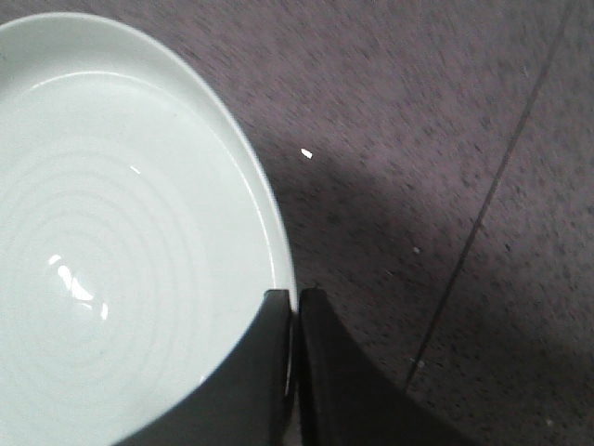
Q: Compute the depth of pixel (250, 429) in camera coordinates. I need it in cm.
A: About 6.0 cm.
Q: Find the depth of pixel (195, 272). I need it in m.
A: About 0.145 m.
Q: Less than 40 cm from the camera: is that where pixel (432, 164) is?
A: Yes.
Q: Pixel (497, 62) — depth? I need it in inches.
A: About 12.6 in.
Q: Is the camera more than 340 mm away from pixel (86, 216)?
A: No.
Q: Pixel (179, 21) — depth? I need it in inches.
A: About 15.2 in.
